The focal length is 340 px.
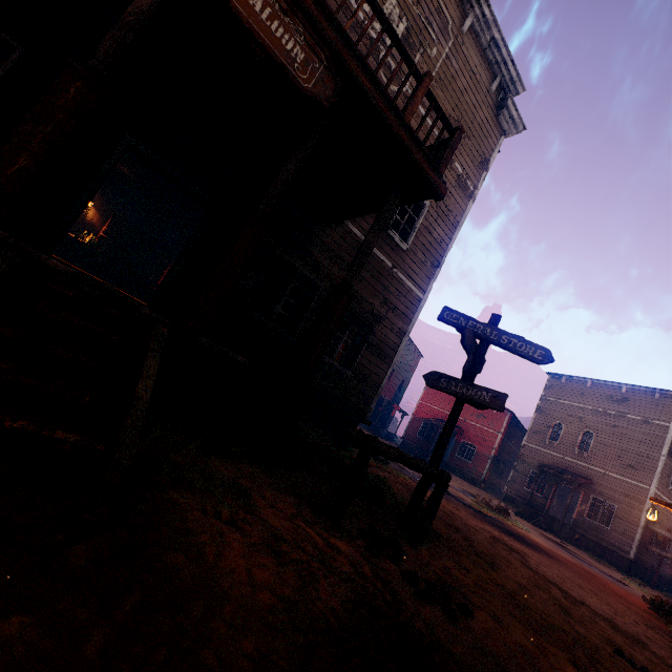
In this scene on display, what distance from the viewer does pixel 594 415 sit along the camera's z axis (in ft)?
77.3

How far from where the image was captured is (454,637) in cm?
234

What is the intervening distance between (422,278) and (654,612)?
10591 mm

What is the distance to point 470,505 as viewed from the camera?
12.7 metres

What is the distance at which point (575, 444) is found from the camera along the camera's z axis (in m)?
23.6

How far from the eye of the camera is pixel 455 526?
653cm

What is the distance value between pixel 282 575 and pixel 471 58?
1325 centimetres

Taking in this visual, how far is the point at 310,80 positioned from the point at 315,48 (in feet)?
1.15

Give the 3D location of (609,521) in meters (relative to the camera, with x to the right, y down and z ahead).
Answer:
(16.54, 11.20, 20.31)

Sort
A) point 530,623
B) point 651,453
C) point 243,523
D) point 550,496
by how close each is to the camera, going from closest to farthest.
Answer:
1. point 243,523
2. point 530,623
3. point 651,453
4. point 550,496

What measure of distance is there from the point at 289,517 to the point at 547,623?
3301 mm

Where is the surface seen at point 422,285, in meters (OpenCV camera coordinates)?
(2.60, -1.53, 10.09)

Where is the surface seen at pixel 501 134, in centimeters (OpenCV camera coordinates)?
(554, -674, 1127)

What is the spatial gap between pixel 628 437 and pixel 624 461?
62.2 inches

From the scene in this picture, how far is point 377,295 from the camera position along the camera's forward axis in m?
9.16

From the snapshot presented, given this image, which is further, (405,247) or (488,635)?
(405,247)

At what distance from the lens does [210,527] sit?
2.10 metres

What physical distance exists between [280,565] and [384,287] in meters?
7.82

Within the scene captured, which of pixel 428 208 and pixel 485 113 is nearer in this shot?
pixel 428 208

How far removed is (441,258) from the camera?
34.2ft

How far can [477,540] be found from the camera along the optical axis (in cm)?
639

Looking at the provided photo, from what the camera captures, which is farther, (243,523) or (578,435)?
(578,435)

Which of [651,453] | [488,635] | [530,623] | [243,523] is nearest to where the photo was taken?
[243,523]
